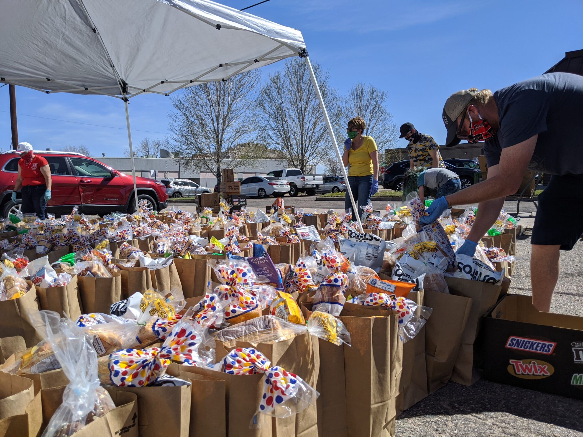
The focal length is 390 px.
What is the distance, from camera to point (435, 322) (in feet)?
6.03

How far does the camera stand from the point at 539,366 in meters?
1.79

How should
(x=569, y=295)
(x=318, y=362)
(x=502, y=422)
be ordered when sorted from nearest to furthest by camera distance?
(x=318, y=362)
(x=502, y=422)
(x=569, y=295)

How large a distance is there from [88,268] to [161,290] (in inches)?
17.5

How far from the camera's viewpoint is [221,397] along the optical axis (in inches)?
41.3

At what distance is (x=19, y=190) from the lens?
6324 millimetres

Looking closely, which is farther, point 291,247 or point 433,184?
point 433,184

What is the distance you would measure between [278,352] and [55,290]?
4.13ft

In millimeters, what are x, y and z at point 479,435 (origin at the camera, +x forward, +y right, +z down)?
(1533, 748, 863)

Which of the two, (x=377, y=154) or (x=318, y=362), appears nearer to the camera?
(x=318, y=362)

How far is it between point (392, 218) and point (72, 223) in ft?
11.6

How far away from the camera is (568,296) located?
307cm

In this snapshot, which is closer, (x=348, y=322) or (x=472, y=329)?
(x=348, y=322)

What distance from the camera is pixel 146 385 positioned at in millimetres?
1062

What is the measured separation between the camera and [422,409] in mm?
1736

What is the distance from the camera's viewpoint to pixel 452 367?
1914mm

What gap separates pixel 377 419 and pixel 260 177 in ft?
71.2

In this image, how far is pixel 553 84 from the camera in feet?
6.31

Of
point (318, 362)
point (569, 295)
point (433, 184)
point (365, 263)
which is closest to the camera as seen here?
point (318, 362)

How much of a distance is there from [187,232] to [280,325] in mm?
2578

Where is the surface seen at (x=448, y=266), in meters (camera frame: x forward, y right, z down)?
(2.31, 0.94, 0.29)

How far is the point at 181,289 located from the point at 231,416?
133 cm

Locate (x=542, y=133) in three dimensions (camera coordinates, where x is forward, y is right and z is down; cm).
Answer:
(201, 131, -44)
